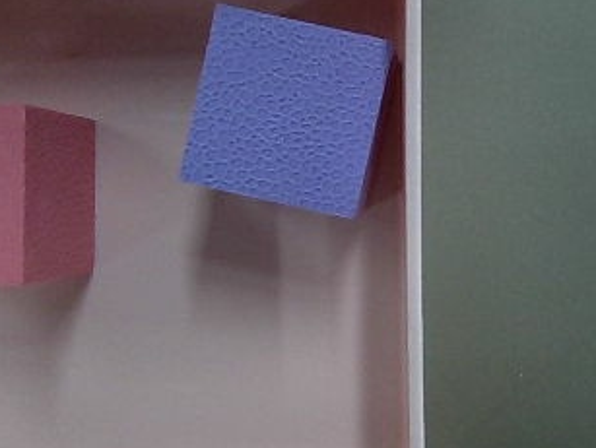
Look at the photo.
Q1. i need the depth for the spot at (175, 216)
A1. approx. 0.370 m

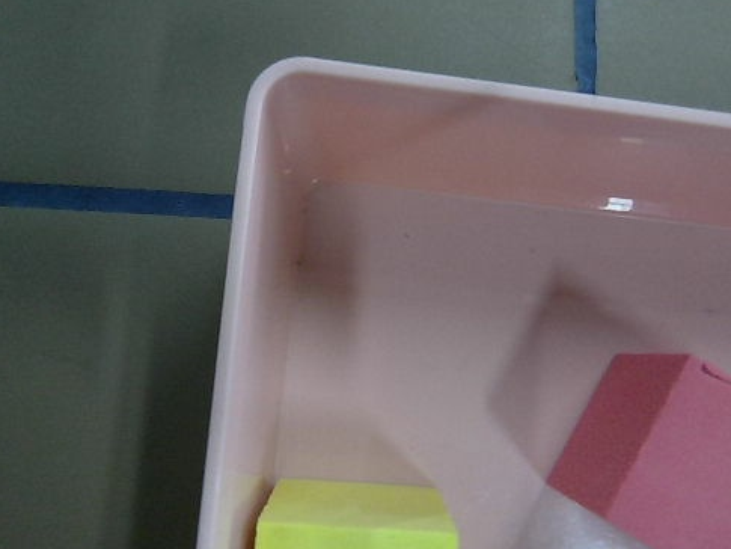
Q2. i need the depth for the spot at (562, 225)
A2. approx. 0.291 m

